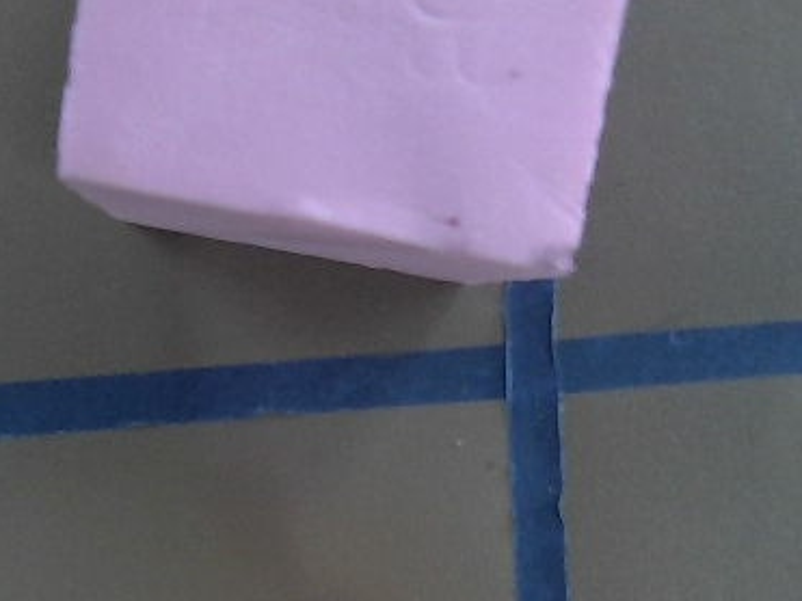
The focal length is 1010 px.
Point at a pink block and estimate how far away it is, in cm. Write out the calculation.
Location: (353, 94)
Opposite edges: (74, 42), (602, 111)
Span in the image = √((602 - 74)² + (111 - 42)²) = 532 px
True span ≈ 6.1 cm
Distance = focal length · true span / span in the image = 1010 · 6.1 / 532 = 11.6 cm
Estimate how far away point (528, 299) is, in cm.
17.9
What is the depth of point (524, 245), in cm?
11.8
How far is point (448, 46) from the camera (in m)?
0.115
